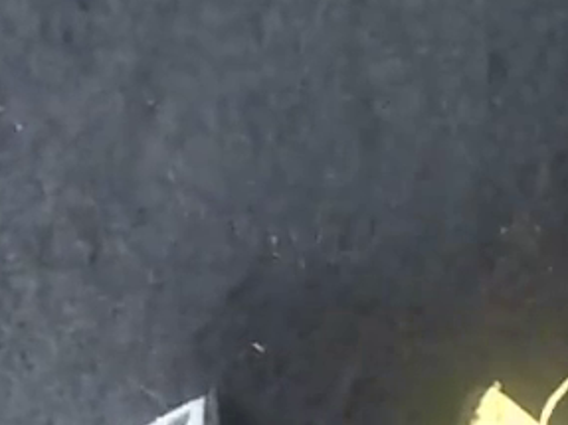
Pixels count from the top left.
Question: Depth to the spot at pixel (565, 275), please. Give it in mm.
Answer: 119 mm

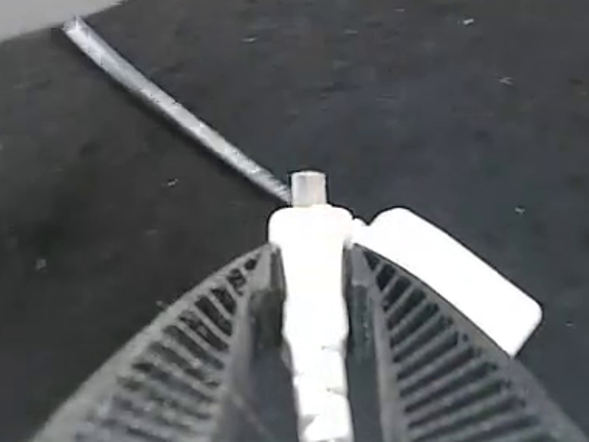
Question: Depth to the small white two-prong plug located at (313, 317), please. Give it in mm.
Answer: 120 mm

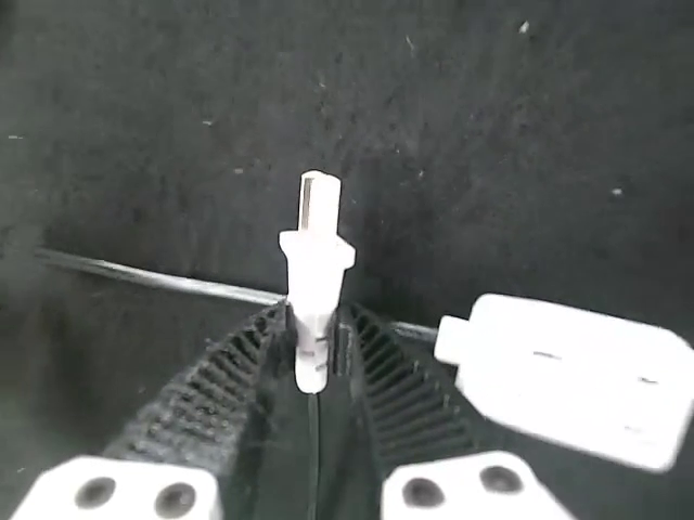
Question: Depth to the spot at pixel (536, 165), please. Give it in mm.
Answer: 126 mm

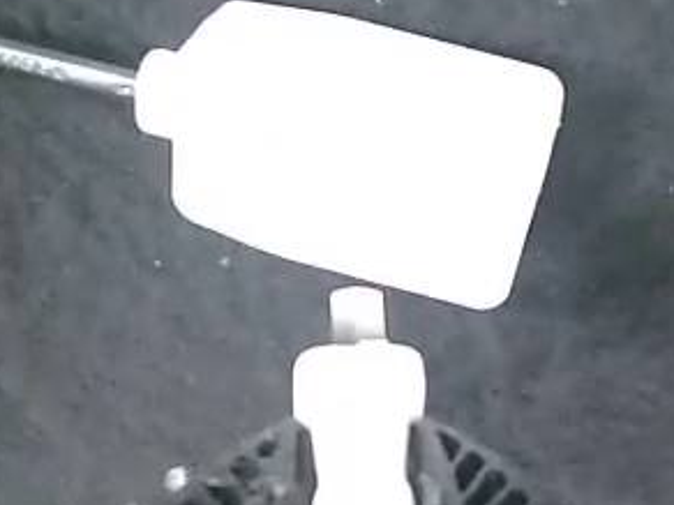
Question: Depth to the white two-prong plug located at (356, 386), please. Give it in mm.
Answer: 131 mm

